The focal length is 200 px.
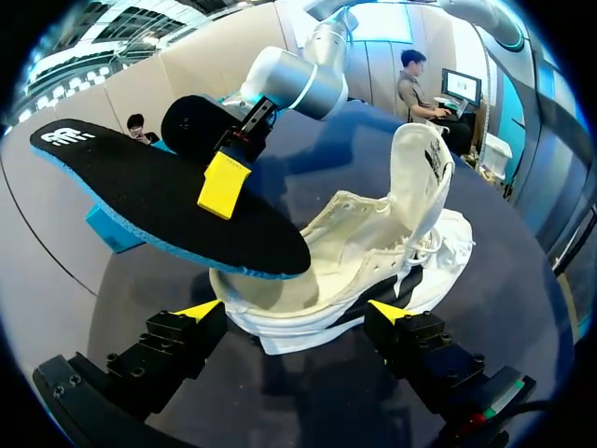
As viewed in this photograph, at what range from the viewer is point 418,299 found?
0.493ft

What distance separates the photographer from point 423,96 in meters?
1.283

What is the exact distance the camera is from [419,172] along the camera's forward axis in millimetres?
120

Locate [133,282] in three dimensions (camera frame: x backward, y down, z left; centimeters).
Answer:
(-28.8, 10.8, 32.9)

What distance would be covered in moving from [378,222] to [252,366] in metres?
0.196

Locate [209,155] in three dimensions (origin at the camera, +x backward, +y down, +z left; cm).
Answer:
(-17.6, -7.4, 8.8)

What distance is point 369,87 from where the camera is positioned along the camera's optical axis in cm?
159.6

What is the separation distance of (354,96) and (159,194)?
7.472 feet

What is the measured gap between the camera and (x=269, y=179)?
1.354ft

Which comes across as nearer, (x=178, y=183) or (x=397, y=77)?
(x=178, y=183)

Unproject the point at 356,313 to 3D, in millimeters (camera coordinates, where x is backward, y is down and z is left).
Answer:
(-138, 65, -47)

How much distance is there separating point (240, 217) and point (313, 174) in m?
0.305

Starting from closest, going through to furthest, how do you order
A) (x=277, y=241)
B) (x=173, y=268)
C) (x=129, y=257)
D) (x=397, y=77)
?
(x=277, y=241) < (x=173, y=268) < (x=129, y=257) < (x=397, y=77)

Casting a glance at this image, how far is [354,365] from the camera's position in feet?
0.514

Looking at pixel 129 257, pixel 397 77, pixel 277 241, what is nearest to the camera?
pixel 277 241

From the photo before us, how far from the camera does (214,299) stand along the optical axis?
9.49 inches

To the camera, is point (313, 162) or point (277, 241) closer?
point (277, 241)

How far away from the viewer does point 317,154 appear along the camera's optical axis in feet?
1.476

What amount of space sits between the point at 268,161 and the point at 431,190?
1.397ft

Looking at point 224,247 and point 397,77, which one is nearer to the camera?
point 224,247

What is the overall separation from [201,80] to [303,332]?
260.5 centimetres

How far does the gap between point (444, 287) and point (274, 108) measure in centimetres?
23.9

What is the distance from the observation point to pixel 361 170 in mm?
372
